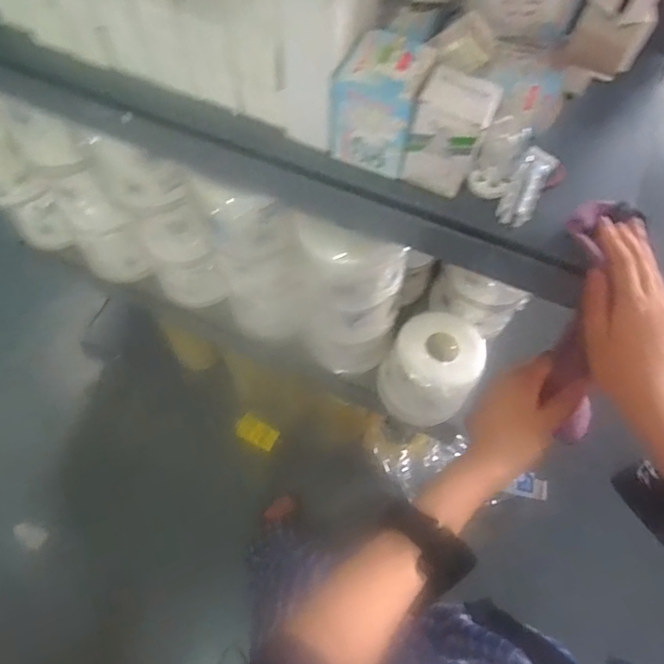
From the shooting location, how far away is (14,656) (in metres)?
1.291

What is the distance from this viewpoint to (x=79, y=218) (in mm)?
849

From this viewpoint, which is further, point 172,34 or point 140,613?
point 140,613

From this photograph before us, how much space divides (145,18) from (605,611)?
0.731 meters

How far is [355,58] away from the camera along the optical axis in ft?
1.338

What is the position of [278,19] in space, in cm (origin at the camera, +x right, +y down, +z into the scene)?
(-3.9, -22.4, 38.6)

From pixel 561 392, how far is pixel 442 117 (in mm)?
246

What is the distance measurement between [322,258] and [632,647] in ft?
1.731

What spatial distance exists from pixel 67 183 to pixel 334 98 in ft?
1.770

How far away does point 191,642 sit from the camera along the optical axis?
144.4cm

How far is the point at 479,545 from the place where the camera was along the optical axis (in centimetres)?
65.8

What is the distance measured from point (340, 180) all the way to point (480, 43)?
0.507ft

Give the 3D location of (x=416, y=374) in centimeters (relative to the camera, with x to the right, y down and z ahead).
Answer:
(12.5, 6.3, 79.3)

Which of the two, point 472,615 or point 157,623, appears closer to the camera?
point 472,615

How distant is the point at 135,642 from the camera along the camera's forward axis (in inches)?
56.43

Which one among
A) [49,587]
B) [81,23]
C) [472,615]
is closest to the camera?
[81,23]

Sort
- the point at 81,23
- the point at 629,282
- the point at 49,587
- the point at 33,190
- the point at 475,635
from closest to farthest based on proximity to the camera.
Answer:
the point at 629,282
the point at 81,23
the point at 475,635
the point at 33,190
the point at 49,587

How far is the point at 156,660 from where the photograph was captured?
4.644ft

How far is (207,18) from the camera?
41.8 centimetres

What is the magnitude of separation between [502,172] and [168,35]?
30.0cm

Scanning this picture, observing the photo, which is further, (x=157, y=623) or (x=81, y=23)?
(x=157, y=623)

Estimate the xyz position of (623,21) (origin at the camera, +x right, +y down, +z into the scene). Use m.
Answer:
(0.220, -0.236, 0.408)

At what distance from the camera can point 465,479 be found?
1.341 feet
